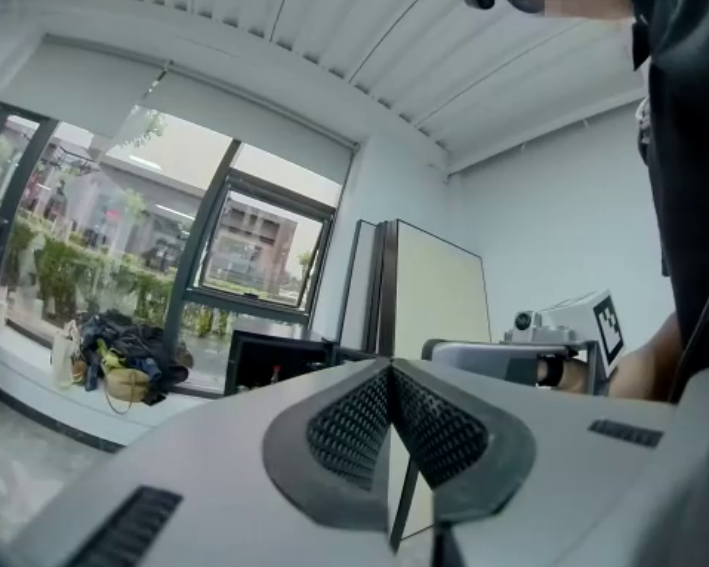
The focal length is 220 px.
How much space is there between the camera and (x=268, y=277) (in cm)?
159.9

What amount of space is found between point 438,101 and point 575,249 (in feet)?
5.03

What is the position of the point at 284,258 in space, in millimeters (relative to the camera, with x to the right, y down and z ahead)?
(-521, -181, 1656)

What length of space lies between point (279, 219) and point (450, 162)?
1.76m

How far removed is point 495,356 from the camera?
138 millimetres

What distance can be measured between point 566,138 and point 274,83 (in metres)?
2.28

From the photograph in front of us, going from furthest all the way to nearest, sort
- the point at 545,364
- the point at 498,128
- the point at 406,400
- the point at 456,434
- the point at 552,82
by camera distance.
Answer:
the point at 498,128 → the point at 552,82 → the point at 545,364 → the point at 406,400 → the point at 456,434

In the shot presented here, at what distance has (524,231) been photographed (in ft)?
4.36

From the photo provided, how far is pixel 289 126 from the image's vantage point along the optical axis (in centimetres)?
149.2

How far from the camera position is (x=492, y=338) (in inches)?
56.61

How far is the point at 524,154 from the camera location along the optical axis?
1345 millimetres

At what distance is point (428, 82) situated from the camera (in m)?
1.23

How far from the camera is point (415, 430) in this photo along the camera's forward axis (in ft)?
0.28

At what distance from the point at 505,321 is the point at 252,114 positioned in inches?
94.95

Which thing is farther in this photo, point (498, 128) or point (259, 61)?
point (498, 128)

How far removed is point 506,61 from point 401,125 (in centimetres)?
101.3

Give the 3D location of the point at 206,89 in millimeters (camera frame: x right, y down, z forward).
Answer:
(-1164, -1368, 1169)

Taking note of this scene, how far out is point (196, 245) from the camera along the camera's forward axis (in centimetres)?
128.6

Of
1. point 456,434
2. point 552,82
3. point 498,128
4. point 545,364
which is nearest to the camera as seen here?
point 456,434

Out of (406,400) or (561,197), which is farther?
(561,197)

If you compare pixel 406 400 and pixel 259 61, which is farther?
pixel 259 61

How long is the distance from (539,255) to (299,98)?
6.961 ft

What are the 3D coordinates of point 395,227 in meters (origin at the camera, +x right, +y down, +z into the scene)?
(0.243, -0.334, 1.283)
